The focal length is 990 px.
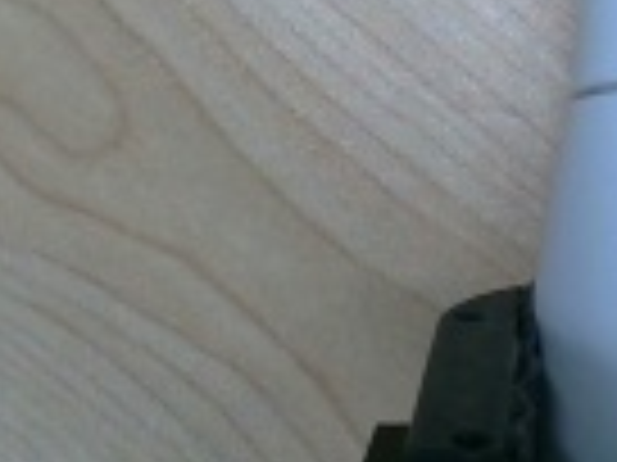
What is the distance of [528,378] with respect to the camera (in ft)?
0.26

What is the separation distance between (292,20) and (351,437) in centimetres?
4.8

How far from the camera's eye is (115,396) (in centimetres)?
12.0

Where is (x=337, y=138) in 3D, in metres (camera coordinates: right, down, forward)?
(0.004, -0.010, 0.115)

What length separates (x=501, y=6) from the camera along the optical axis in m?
0.11

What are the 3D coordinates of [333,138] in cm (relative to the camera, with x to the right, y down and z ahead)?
(0.3, -1.0, 11.5)

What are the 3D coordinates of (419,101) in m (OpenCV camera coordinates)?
(0.013, -0.015, 0.113)

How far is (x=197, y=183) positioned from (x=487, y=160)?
0.108 ft

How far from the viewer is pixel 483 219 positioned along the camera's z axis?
4.35 inches

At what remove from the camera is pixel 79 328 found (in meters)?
0.12

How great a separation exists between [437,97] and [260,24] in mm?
22

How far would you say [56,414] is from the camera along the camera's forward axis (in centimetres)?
12.2

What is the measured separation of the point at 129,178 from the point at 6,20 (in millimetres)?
23

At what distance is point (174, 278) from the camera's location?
0.12m

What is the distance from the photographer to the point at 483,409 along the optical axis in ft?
0.24

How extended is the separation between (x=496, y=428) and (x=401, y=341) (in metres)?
0.04

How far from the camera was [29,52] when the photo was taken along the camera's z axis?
12.5cm
